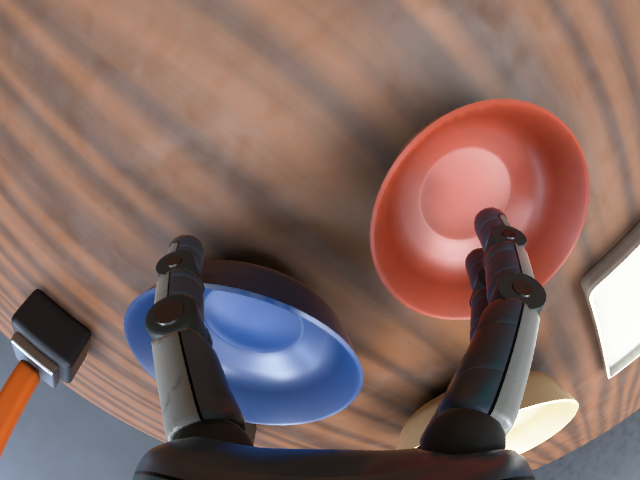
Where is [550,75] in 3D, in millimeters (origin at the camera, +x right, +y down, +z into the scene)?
(119, -85, 107)

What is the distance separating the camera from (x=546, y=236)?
0.130 meters

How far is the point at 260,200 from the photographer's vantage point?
0.519ft

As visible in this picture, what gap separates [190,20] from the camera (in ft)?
0.350

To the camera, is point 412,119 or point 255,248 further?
point 255,248

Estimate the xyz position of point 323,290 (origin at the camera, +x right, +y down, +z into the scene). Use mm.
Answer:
(2, 32, 190)

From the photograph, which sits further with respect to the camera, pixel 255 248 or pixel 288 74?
pixel 255 248

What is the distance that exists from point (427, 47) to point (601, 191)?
0.152 m

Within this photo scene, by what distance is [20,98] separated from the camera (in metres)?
0.119

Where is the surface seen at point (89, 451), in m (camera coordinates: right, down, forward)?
(-1.662, 1.525, 1.332)

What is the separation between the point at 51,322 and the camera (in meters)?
0.211

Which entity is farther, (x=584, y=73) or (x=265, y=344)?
(x=265, y=344)

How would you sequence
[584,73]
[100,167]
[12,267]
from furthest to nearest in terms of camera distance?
1. [12,267]
2. [100,167]
3. [584,73]

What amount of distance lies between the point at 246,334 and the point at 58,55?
9.13 inches

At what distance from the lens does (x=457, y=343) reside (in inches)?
8.53

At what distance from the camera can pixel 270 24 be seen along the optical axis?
0.109m

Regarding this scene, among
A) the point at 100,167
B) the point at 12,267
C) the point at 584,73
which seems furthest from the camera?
the point at 12,267

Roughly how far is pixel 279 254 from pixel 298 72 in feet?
0.333

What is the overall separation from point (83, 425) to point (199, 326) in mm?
2557

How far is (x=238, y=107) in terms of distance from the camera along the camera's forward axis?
13.1cm

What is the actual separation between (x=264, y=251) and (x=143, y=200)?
3.23 inches

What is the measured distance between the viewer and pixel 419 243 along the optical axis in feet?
0.506

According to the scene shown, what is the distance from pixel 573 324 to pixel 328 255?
0.810ft
